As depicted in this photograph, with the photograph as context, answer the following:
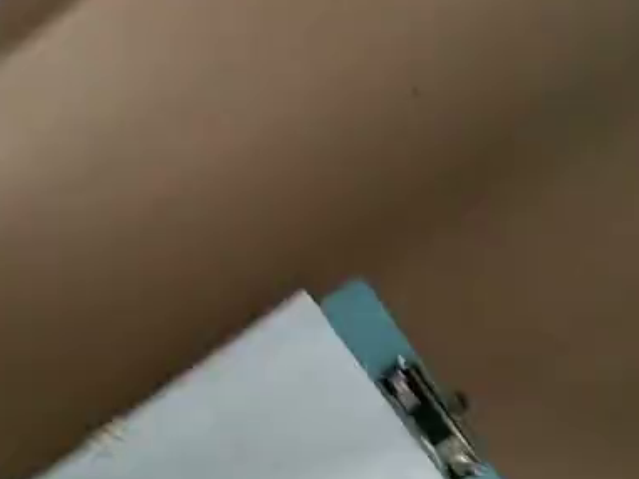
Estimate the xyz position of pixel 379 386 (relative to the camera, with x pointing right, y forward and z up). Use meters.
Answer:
(0.040, 0.445, -0.100)

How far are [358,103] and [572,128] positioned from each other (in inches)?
5.48

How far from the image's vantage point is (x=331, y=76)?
437mm

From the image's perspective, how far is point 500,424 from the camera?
17.81 inches

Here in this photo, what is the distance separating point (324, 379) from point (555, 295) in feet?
0.537

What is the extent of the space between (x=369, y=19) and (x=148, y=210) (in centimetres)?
19.2

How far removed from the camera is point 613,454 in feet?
1.495

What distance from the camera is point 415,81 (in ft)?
1.441

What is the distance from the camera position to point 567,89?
0.443 metres

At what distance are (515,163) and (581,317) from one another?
112 mm

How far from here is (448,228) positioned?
0.445 meters

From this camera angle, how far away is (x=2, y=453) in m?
0.440

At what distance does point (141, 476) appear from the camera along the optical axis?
1.452 ft

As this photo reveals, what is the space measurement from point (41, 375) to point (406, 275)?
26.5 centimetres

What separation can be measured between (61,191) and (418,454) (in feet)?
1.000

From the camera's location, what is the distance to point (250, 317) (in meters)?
0.443

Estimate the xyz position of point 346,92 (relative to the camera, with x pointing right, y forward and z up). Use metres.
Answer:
(0.016, 0.438, 0.096)

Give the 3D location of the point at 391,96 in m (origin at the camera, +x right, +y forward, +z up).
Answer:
(0.046, 0.439, 0.093)
